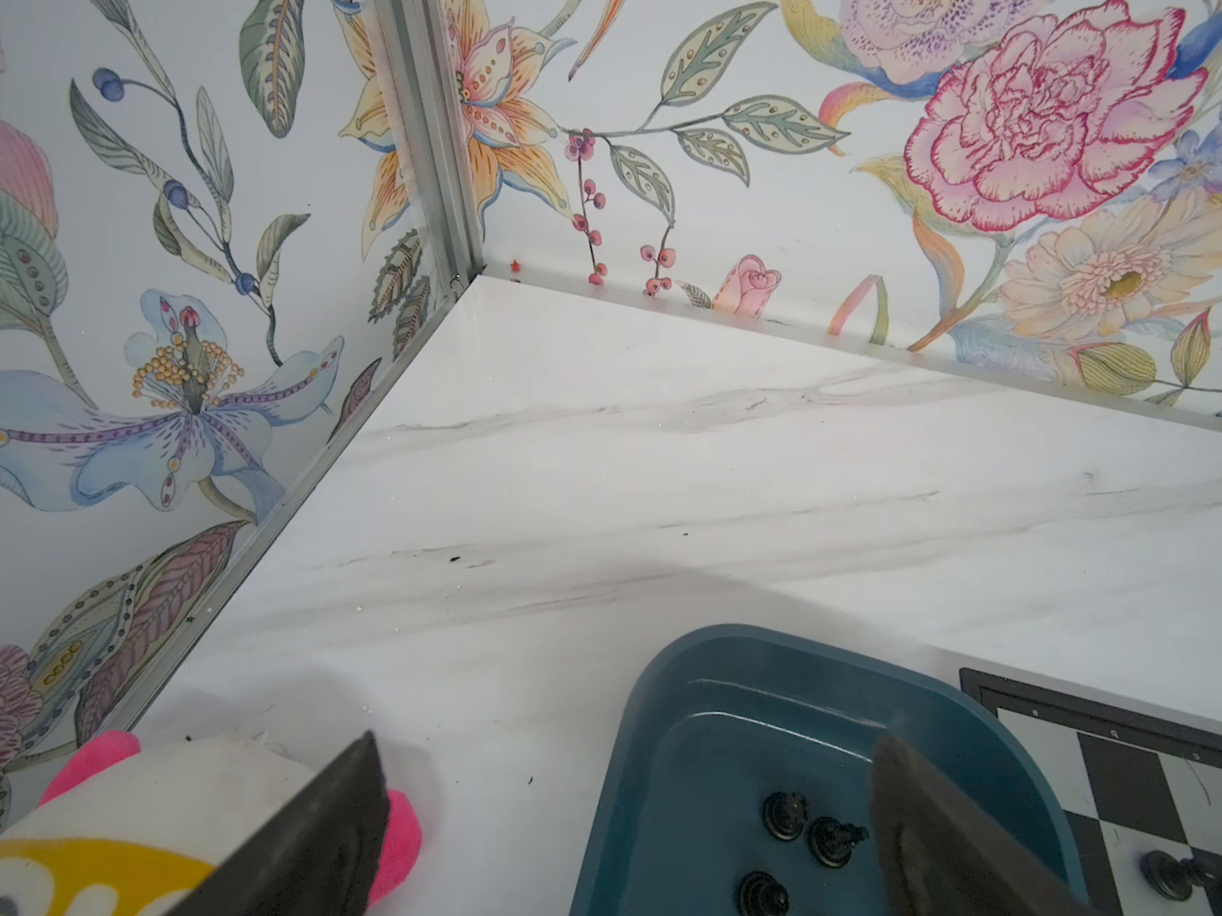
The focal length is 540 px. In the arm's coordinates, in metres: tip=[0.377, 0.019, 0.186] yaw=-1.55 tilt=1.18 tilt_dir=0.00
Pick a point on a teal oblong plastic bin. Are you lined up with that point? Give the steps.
Teal oblong plastic bin: at (698, 653)
Spot straight below the gripper: (607, 862)
Error right in the image ≈ 0.038 m
Error up in the image ≈ 0.070 m
Image right, in the arm's axes = (cos(yaw), sin(yaw)) = (cos(-1.55), sin(-1.55)) = (0.021, -1.000)
Image up, in the arm's axes = (-sin(yaw), cos(yaw)) = (1.000, 0.021)
Move = error right × image right + error up × image up = 0.038 × (0.021, -1.000) + 0.070 × (1.000, 0.021) = (0.071, -0.037) m
New position = tip + move = (0.377, 0.019) + (0.071, -0.037) = (0.448, -0.018) m
Distance to move = √(0.071² + (-0.037)²) = 0.080 m
Lined up (within 0.02 m)? 0.080 ≥ 0.02, so no
